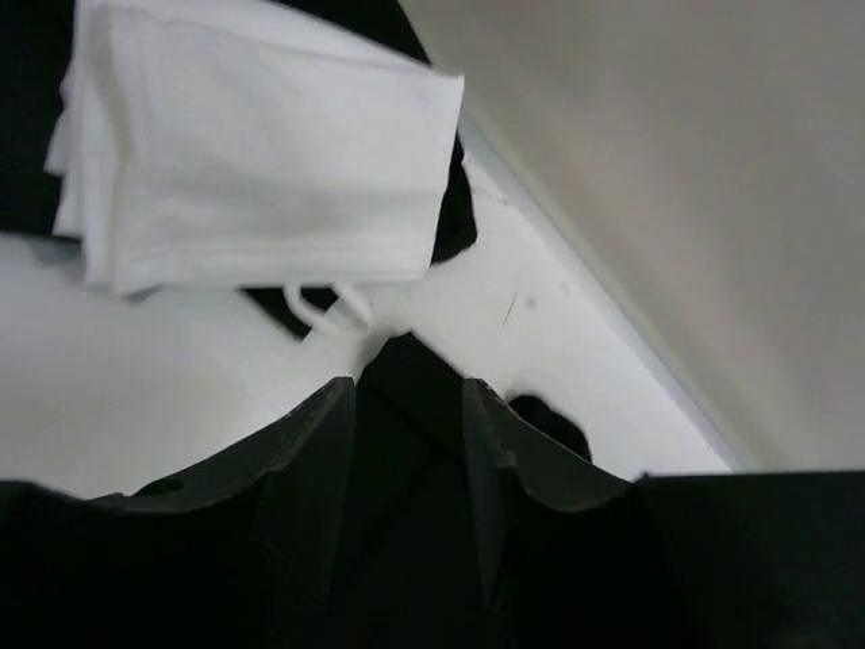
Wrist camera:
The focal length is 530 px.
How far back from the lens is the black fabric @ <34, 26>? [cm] 19 centimeters
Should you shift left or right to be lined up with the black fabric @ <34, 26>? Left
